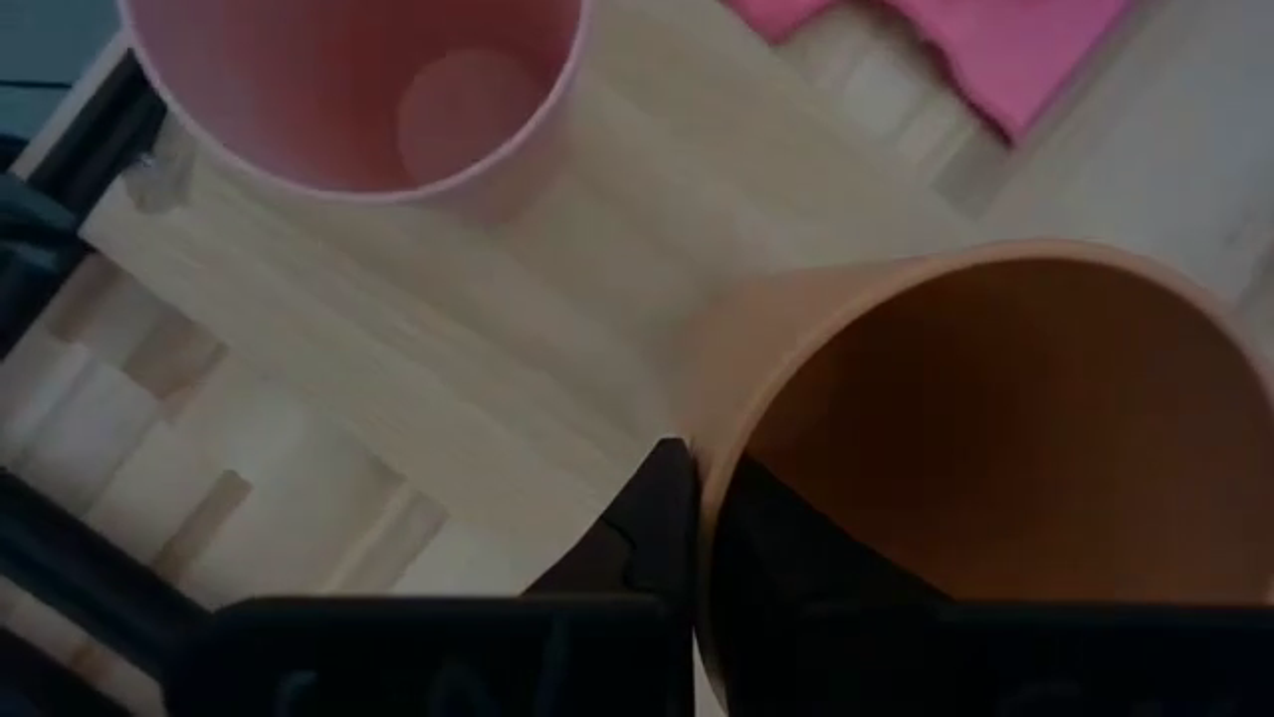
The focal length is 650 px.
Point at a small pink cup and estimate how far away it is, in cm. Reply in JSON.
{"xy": [373, 100], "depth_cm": 19.6}
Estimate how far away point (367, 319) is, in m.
0.222
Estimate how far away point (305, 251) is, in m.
0.219
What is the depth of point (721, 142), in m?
0.222
